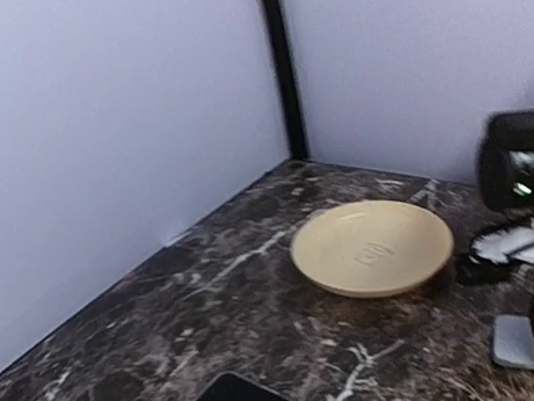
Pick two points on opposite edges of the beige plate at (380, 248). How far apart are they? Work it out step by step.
Actual span ≈ 19.5 cm
Edge pixels: (292, 249), (452, 249)
Span in the image = 452 - 292 = 160 px
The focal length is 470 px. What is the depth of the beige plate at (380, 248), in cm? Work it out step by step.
Distance = focal length * actual span / span in the image = 470 * 19.5 / 160 = 57.3 cm
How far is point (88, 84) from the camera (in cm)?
57.2
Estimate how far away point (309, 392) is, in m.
0.421
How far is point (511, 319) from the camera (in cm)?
42.9
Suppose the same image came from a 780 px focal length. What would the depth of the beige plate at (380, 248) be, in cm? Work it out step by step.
Distance = focal length * actual span / span in the image = 780 * 19.5 / 160 = 95.1 cm
